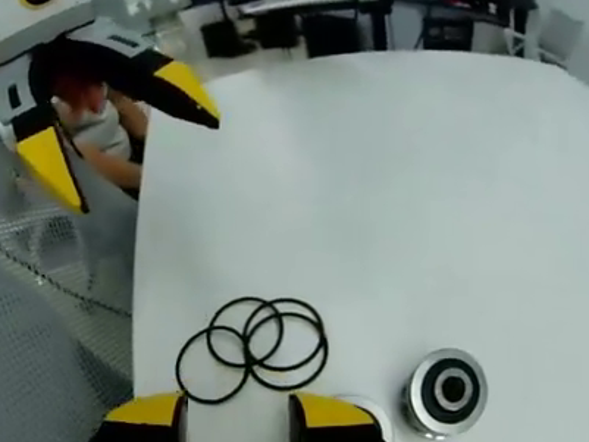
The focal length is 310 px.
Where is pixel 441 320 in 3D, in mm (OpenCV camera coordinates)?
(85, 54, 156)

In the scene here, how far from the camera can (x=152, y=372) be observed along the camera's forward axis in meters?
0.143

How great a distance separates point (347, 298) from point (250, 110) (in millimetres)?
267

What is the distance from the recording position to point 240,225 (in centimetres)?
21.9

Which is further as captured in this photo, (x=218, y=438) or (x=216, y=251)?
(x=216, y=251)

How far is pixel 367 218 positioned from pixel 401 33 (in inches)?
74.01

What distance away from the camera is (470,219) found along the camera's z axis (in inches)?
8.17

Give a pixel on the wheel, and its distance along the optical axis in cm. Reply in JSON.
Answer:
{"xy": [444, 389], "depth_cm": 11.4}

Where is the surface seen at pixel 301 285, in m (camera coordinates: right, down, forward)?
(0.005, 0.038, 0.180)

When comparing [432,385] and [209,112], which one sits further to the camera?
[209,112]

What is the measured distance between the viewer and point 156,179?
272 millimetres

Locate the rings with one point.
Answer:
(253, 347)

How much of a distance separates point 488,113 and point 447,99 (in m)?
0.060

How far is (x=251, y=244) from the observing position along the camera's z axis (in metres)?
0.205

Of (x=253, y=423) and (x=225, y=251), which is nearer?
(x=253, y=423)

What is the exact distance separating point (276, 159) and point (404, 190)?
0.375 ft

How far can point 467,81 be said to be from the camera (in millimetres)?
413

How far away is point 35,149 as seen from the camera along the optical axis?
0.335ft

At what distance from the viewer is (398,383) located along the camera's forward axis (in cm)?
13.4
